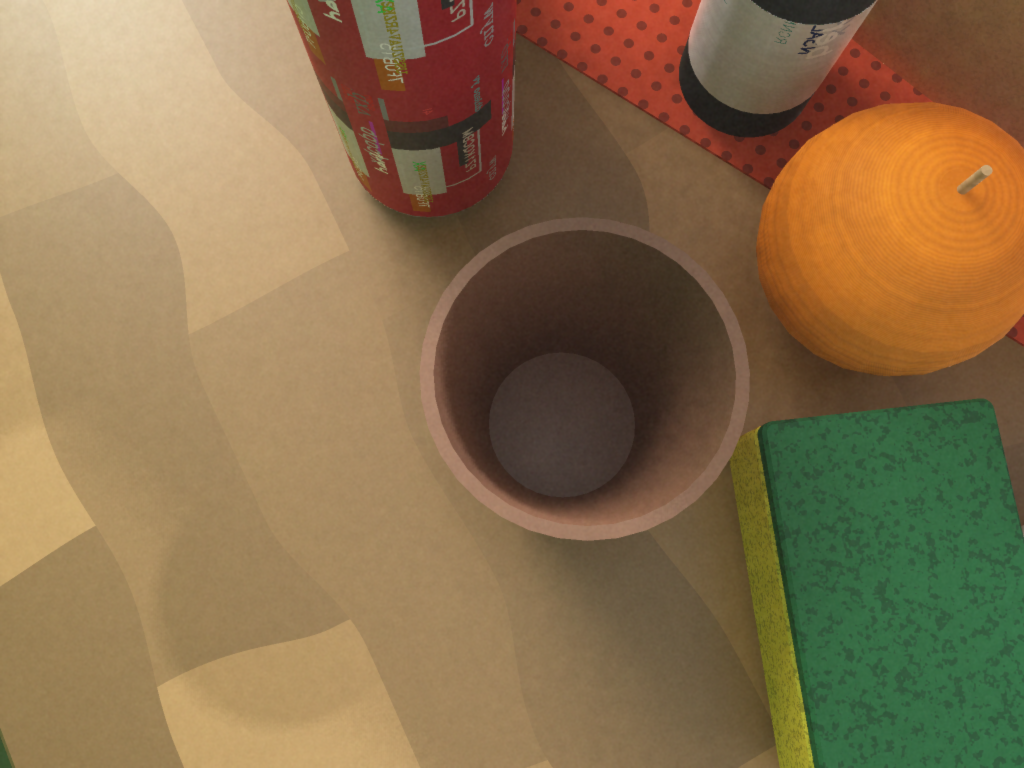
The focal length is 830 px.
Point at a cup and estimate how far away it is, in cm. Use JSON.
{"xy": [584, 378], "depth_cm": 25.3}
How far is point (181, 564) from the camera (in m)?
0.244
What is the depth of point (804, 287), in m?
0.214
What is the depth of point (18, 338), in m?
0.257
